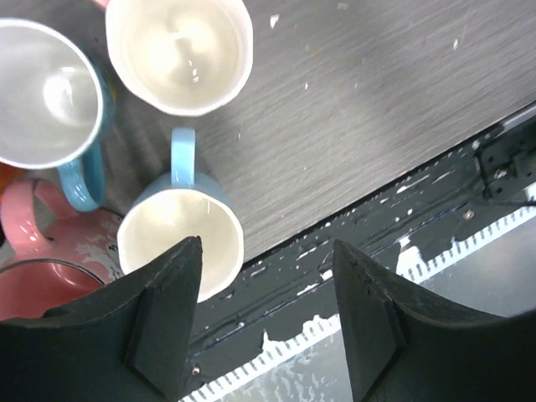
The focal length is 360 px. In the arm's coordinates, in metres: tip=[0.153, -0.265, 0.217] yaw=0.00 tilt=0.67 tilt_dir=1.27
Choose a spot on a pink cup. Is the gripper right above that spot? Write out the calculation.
Pink cup: pixel (80, 234)
Where the gripper would land: (219, 172)
Offset right in the picture ≈ -0.107 m
Offset up in the picture ≈ -0.030 m
Picture right, in the arm's axes = (cos(yaw), sin(yaw)) = (cos(0.00), sin(0.00)) = (1.000, 0.000)
Picture up, in the arm's axes = (-sin(yaw), cos(yaw)) = (0.000, 1.000)
Move = offset right * picture right + offset up * picture up = -0.107 * (1.000, 0.000) + (-0.030) * (0.000, 1.000) = (-0.107, -0.030) m
Target = tip + move = (0.153, -0.265) + (-0.107, -0.030) = (0.046, -0.295) m
Distance to move = sqrt((-0.107)^2 + (-0.030)^2) = 0.111 m
Lined up (within 0.02 m)? 0.111 >= 0.02, so no
